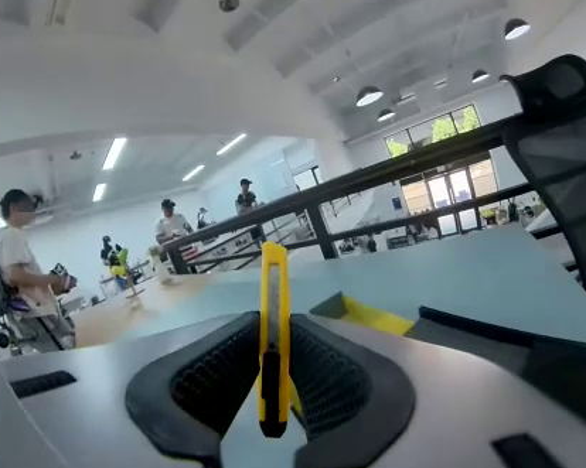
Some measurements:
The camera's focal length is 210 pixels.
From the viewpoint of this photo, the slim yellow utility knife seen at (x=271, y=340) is 10.9 cm away.
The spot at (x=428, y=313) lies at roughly 25.0 cm from the camera.
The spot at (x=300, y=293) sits 61.8 cm from the camera.
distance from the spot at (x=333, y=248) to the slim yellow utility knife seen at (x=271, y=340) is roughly 87.4 cm
